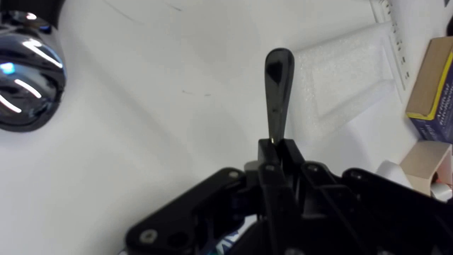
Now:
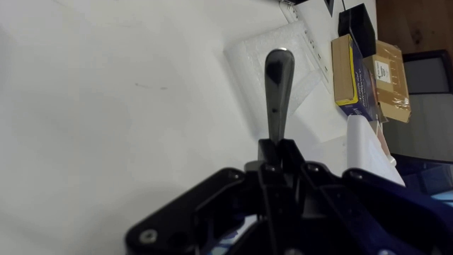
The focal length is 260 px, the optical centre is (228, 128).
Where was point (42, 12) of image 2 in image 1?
[118, 28]
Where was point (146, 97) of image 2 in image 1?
[191, 103]
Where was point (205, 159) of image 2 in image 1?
[232, 161]
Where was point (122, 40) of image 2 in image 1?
[180, 50]
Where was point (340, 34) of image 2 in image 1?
[448, 33]
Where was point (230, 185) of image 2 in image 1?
on the gripper
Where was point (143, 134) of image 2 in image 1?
[181, 135]
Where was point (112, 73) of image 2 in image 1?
[165, 81]
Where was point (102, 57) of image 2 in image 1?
[159, 67]
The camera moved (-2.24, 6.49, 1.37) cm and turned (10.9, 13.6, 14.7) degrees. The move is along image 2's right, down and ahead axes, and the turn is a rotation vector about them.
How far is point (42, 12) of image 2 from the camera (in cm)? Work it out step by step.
Match in image 1: (118, 28)
Lens distortion: small
Corrected for the turn = (118, 28) rotated by (-10.9, -13.6, -14.7) degrees = (24, 113)
Disparity in y = 113 − 12 = 101 px
Pixels from centre = 113 − 128 = -15 px
Depth = (focal length × move down − pixels from centre × move ahead) / disparity = (260 × 6.49 − (-15) × 1.37) / 101 = (1687.4 − (-20.55)) / 101 = 1707.95 / 101 = 16.9 cm
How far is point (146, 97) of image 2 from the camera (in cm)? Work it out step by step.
Match in image 1: (191, 103)
Lens distortion: small
Corrected for the turn = (191, 103) rotated by (-10.9, -13.6, -14.7) degrees = (126, 172)
Disparity in y = 172 − 97 = 75 px
Pixels from centre = 172 − 128 = 44 px
Depth = (focal length × move down − pixels from centre × move ahead) / disparity = (260 × 6.49 − 44 × 1.37) / 75 = (1687.4 − 60.28) / 75 = 1627.12 / 75 = 21.7 cm
